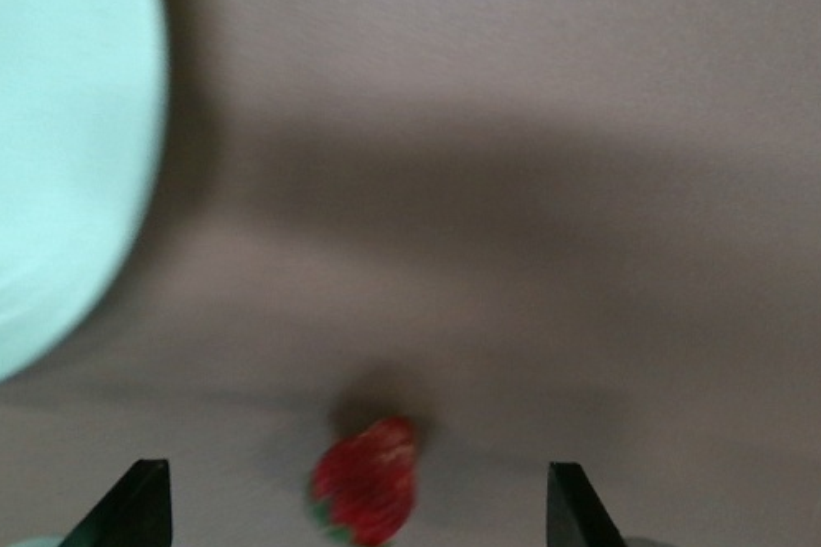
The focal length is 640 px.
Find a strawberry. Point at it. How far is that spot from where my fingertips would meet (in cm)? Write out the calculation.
Where the fingertips would meet: pixel (360, 475), depth ≈ 16.4 cm
Strawberry: pixel (360, 491), depth ≈ 17.5 cm
Ahead = object depth - fingertip depth = 17.5 - 16.4 = 1.1 cm
Right of the fingertips ≈ -0.1 cm
Down from the fingertips ≈ 0.9 cm
Distance = √(ahead² + right² + down²) = √(1.1² + (-0.1)² + 0.9²) = 1.4 cm
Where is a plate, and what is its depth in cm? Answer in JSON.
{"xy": [17, 28], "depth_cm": 15.2}
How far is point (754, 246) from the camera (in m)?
0.17
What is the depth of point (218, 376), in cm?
18.5
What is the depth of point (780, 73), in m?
0.15
